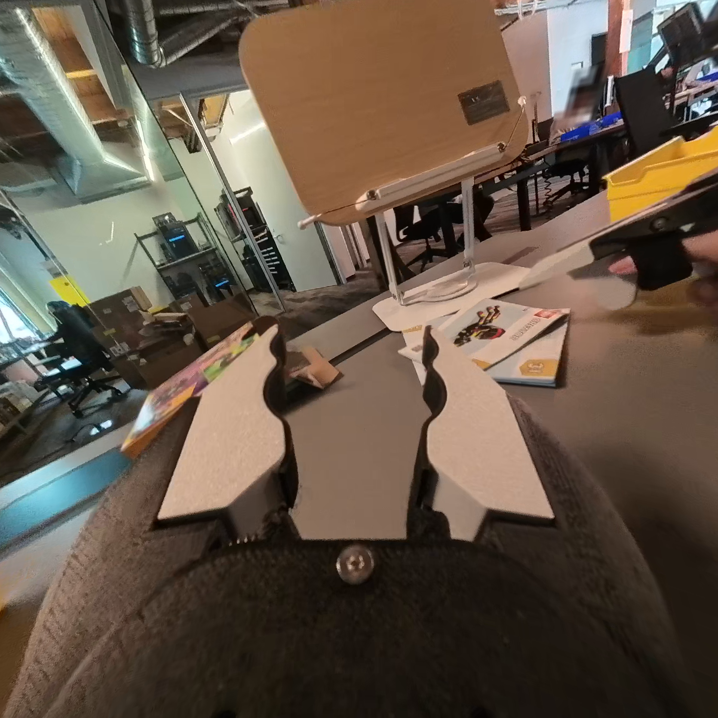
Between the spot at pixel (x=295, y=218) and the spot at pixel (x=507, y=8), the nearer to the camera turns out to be the spot at pixel (x=295, y=218).
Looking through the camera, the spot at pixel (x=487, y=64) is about 0.40 meters away.
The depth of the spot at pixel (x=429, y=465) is 0.07 meters.
